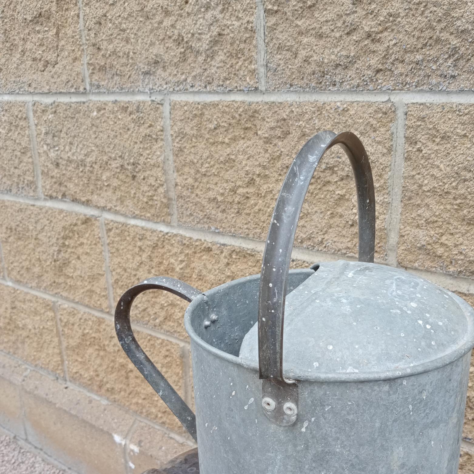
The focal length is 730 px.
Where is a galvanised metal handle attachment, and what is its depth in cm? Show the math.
Pixel: (280, 262)
Opposite edges: (264, 412), (339, 132)
Size in pixels = √((339 - 264)² + (412 - 132)²) = 290 px
Actual size ≈ 21.3 cm
Distance from the camera = focal length · actual size / size in pixels = 730 · 21.3 / 290 = 53.6 cm
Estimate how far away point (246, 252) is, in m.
1.073
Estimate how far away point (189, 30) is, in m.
1.018
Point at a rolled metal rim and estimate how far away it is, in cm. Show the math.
Pixel: (343, 376)
Opposite edges: (189, 335), (466, 353)
Size in pixels = √((466 - 189)² + (353 - 335)²) = 278 px
Actual size ≈ 21.4 cm
Distance from the camera = focal length · actual size / size in pixels = 730 · 21.4 / 278 = 56.2 cm
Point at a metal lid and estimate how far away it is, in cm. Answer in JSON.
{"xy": [369, 325], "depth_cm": 58.6}
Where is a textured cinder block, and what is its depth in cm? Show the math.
Pixel: (262, 159)
Opposite edges: (174, 159), (386, 175)
Size in pixels = √((386 - 174)² + (175 - 159)²) = 213 px
Actual size ≈ 29.2 cm
Distance from the camera = focal length · actual size / size in pixels = 730 · 29.2 / 213 = 100.1 cm
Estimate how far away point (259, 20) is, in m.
0.944
